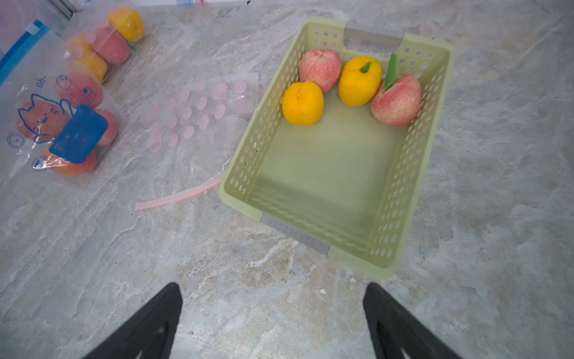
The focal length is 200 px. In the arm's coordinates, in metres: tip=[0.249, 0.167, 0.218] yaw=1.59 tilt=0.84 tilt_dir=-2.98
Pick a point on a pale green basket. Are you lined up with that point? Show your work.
Pale green basket: pixel (236, 174)
Spot straight below the gripper: (297, 272)
Error right in the image ≈ -0.077 m
Error up in the image ≈ 0.115 m
Image right, in the arm's axes = (cos(yaw), sin(yaw)) = (cos(1.59), sin(1.59)) = (-0.019, 1.000)
Image up, in the arm's axes = (-sin(yaw), cos(yaw)) = (-1.000, -0.019)
Move = error right * image right + error up * image up = -0.077 * (-0.019, 1.000) + 0.115 * (-1.000, -0.019) = (-0.114, -0.079) m
Target = tip + move = (0.249, 0.167) + (-0.114, -0.079) = (0.135, 0.088) m
Distance to move = sqrt((-0.114)^2 + (-0.079)^2) = 0.139 m
Lined up (within 0.02 m)? 0.139 >= 0.02, so no
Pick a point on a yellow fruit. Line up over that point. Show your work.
Yellow fruit: pixel (360, 80)
Spot straight below the gripper: (297, 272)
Error right in the image ≈ 0.107 m
Error up in the image ≈ 0.258 m
Image right, in the arm's axes = (cos(yaw), sin(yaw)) = (cos(1.59), sin(1.59)) = (-0.019, 1.000)
Image up, in the arm's axes = (-sin(yaw), cos(yaw)) = (-1.000, -0.019)
Move = error right * image right + error up * image up = 0.107 * (-0.019, 1.000) + 0.258 * (-1.000, -0.019) = (-0.260, 0.102) m
Target = tip + move = (0.249, 0.167) + (-0.260, 0.102) = (-0.011, 0.269) m
Distance to move = sqrt((-0.260)^2 + 0.102^2) = 0.279 m
Already lined up (within 0.02 m)? 0.279 >= 0.02, so no
